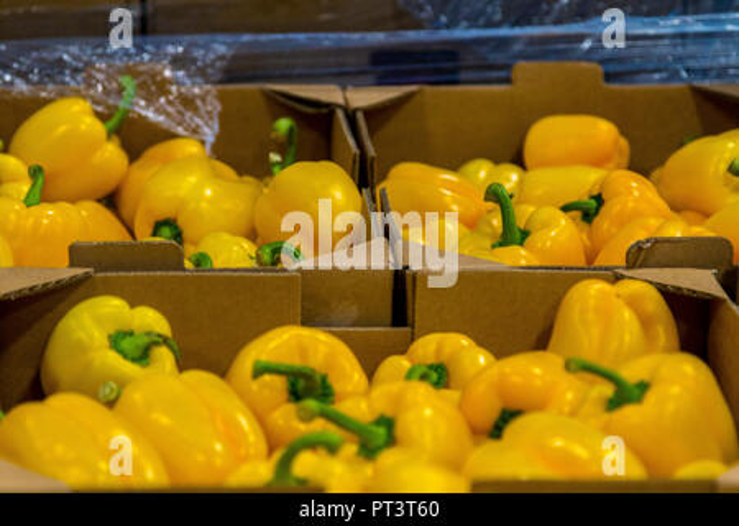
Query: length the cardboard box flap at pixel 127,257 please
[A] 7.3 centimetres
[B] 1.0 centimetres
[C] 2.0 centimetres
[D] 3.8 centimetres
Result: A
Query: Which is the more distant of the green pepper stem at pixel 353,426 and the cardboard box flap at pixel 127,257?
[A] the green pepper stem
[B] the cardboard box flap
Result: B
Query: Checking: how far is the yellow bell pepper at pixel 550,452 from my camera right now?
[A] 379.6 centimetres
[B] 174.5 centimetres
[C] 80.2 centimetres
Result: C
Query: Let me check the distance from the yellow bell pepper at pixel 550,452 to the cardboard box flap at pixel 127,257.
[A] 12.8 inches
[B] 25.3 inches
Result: A
